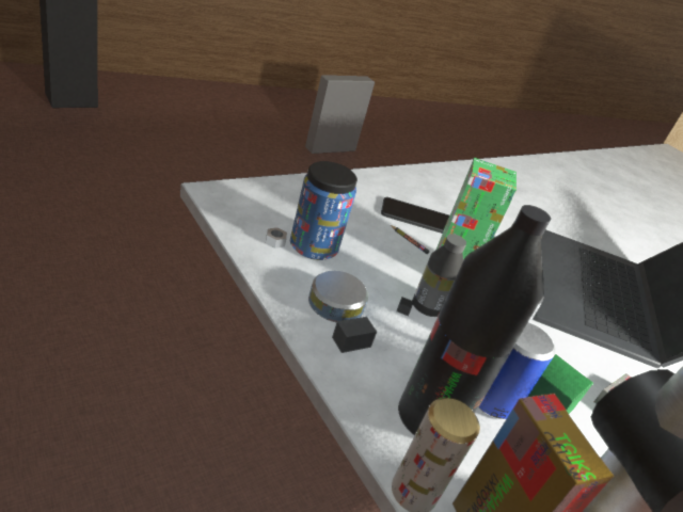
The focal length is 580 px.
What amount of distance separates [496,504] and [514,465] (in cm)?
5.4

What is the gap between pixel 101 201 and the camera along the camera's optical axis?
1.968 m

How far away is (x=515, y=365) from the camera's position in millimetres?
699

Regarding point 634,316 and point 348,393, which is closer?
point 348,393

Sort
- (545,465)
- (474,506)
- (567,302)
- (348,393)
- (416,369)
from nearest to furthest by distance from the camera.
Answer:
1. (545,465)
2. (474,506)
3. (416,369)
4. (348,393)
5. (567,302)

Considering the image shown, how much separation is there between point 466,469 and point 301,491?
707 millimetres

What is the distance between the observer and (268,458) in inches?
52.52

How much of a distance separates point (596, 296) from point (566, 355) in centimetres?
19.2

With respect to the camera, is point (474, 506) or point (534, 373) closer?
point (474, 506)

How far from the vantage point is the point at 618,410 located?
0.553 meters

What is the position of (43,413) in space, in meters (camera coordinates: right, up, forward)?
(-0.666, -0.352, 1.288)

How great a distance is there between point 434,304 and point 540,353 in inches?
8.51

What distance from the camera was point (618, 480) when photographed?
0.562 meters

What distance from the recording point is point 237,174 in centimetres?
232.8

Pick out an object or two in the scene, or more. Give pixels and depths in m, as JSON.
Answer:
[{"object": "bottle", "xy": [479, 319], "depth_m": 0.586}, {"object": "phone", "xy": [414, 214], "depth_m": 1.121}, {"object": "can", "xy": [337, 296], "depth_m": 0.824}, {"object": "laptop", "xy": [615, 299], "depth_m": 1.041}]

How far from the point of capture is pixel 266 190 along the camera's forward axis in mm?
1077

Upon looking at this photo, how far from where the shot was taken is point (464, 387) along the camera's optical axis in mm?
638

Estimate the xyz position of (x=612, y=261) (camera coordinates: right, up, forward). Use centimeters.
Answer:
(54.0, -1.2, 115.1)
